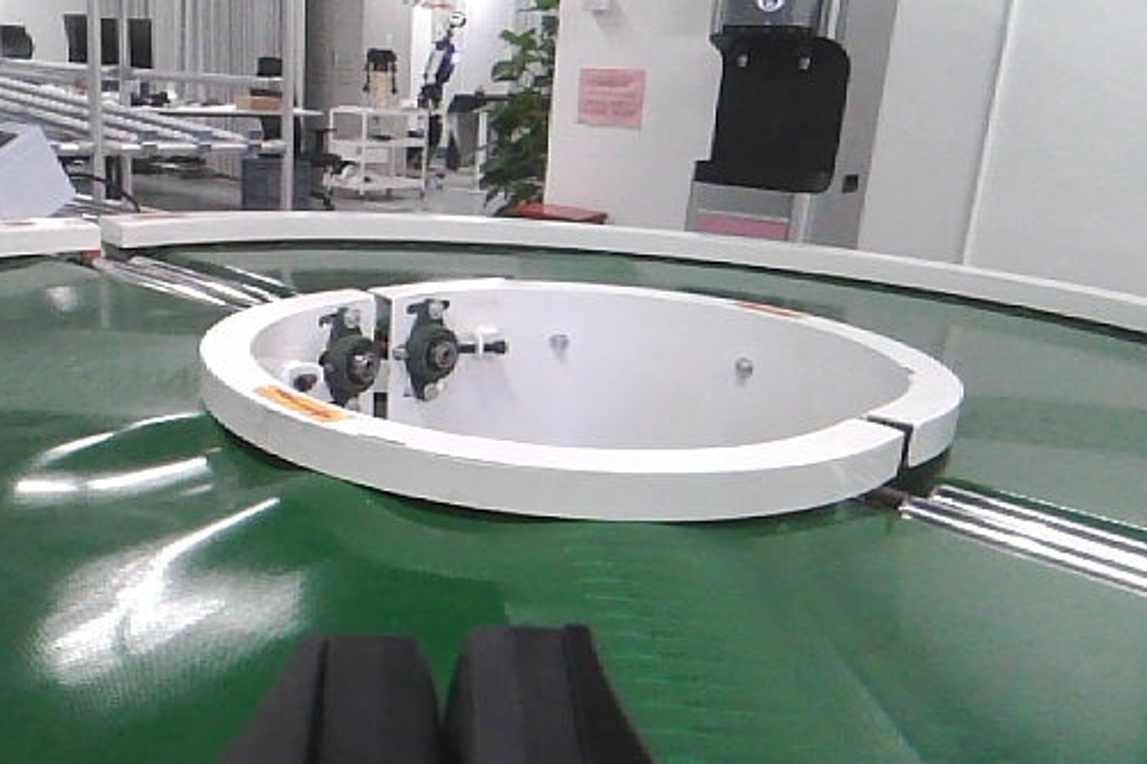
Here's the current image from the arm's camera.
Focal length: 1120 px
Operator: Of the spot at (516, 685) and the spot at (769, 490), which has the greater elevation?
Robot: The spot at (516, 685) is higher.
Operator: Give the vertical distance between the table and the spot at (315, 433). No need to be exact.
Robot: It's 3 centimetres up.
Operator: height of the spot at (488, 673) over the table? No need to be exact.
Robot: Its height is 19 centimetres.
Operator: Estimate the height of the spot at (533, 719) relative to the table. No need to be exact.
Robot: It's 19 centimetres up.
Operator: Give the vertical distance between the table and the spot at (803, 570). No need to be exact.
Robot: It's 0 centimetres up.
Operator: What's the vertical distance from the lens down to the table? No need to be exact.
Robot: It's 25 centimetres up.
